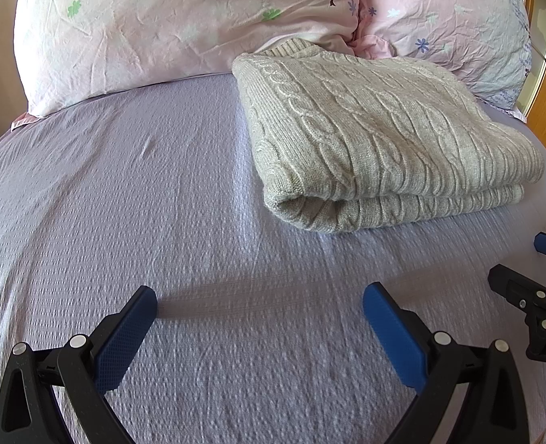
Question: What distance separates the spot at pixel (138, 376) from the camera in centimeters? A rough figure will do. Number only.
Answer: 8

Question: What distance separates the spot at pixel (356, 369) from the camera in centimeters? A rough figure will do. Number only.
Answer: 8

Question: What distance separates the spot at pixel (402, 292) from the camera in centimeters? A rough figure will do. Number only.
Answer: 11

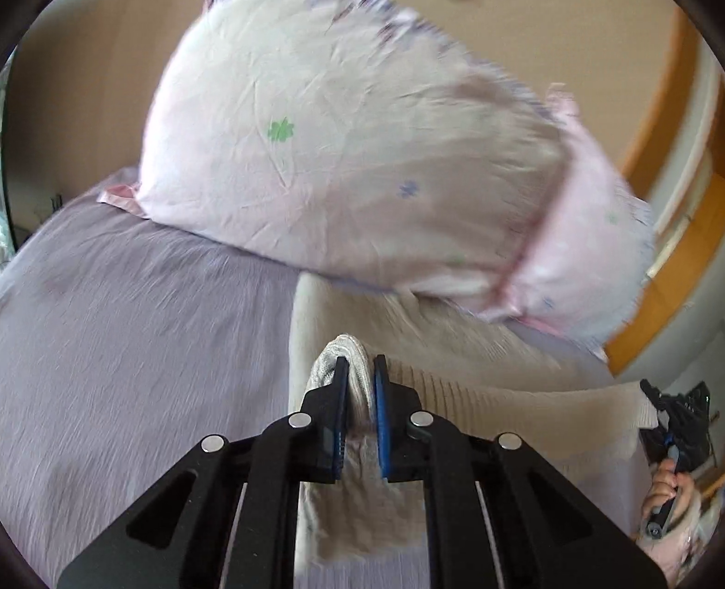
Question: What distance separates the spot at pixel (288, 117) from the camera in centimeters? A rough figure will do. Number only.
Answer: 22

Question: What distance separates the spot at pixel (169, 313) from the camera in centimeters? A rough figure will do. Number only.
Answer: 20

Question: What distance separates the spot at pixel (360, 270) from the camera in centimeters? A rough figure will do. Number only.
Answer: 32

